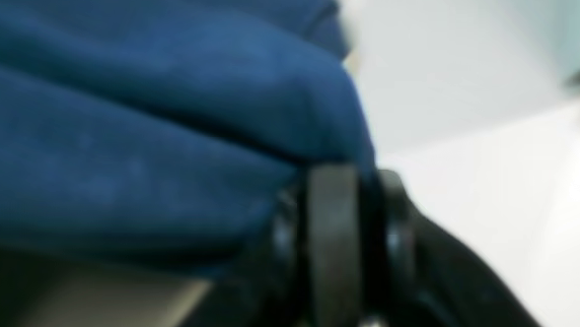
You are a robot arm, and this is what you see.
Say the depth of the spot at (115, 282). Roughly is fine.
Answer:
About 8 inches.
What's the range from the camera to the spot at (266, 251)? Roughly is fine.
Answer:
I'd say 4 inches.
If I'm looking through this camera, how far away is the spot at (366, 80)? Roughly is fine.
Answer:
It's about 11 inches away.
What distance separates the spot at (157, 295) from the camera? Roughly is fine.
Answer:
8 inches.
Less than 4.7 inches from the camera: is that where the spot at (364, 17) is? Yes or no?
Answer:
no
